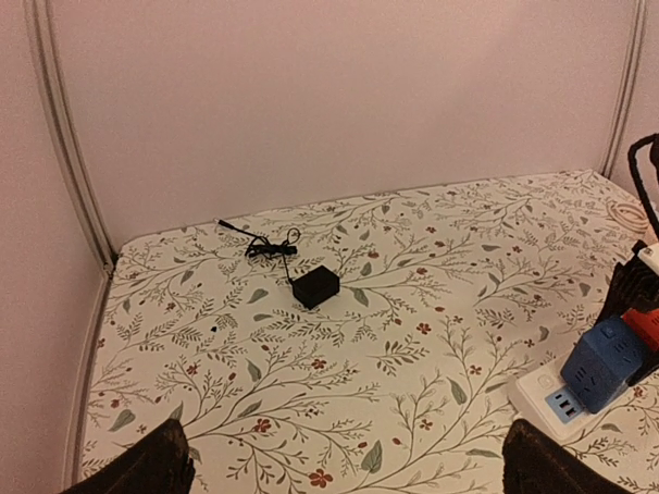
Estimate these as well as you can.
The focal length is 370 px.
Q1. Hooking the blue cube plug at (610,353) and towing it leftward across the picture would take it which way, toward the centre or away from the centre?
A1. Toward the centre.

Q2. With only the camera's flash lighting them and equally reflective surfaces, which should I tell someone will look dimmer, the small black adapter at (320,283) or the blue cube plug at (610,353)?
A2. The small black adapter.

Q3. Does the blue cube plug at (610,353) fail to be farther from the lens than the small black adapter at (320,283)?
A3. Yes.

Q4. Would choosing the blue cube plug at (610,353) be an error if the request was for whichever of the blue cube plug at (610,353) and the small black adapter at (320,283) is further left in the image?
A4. Yes.

